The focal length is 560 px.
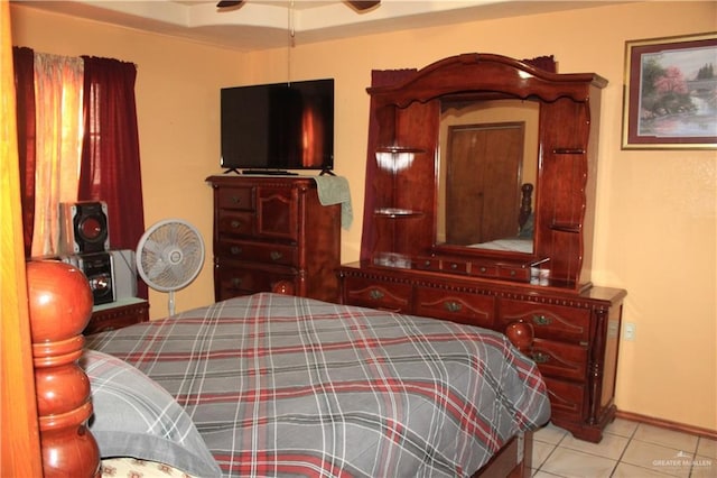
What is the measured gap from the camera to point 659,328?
128 inches

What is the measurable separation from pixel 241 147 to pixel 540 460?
3115 millimetres

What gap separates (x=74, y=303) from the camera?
2.20 ft

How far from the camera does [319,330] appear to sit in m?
2.29

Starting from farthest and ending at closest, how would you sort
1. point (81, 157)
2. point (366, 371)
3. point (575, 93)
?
point (81, 157) > point (575, 93) > point (366, 371)

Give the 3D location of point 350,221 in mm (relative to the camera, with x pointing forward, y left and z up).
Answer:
(4340, 65, 134)

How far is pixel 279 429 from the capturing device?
1445 mm

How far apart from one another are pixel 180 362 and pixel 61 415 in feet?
4.31

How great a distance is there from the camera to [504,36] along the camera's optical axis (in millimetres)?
3590

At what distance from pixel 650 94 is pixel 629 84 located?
0.42ft

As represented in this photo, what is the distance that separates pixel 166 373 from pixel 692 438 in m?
2.88

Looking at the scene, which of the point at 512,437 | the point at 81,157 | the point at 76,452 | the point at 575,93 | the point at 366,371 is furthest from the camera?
the point at 81,157

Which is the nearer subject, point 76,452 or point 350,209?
point 76,452

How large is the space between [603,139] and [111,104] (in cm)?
322

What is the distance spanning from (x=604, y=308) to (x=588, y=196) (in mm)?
644

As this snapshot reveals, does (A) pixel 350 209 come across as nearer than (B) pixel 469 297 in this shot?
No

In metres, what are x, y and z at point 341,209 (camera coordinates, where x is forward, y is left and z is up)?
(4.32, 0.13, 0.23)

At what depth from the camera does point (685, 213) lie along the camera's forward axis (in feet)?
10.2

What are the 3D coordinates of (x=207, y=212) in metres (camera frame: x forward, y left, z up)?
(4.77, 1.28, 0.22)

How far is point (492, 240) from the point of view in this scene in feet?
11.6

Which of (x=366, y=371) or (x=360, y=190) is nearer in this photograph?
(x=366, y=371)

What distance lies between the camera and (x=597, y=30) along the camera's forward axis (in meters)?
3.28

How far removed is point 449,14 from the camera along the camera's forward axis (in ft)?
11.6
